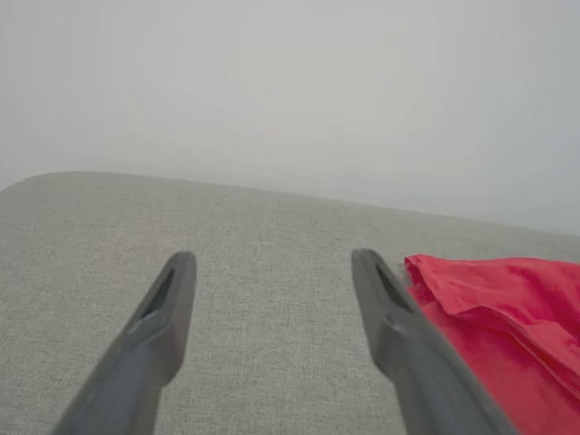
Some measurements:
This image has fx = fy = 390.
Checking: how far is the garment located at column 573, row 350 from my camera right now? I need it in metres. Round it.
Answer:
0.22 m.
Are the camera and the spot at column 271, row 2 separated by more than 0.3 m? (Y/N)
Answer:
Y.
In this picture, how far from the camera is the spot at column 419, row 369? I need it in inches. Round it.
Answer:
3 in.
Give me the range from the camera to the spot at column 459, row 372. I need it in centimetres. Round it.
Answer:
7 cm.
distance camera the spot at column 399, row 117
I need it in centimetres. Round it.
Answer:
61 cm.
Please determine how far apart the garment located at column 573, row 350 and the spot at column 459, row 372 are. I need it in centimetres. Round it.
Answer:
21 cm.
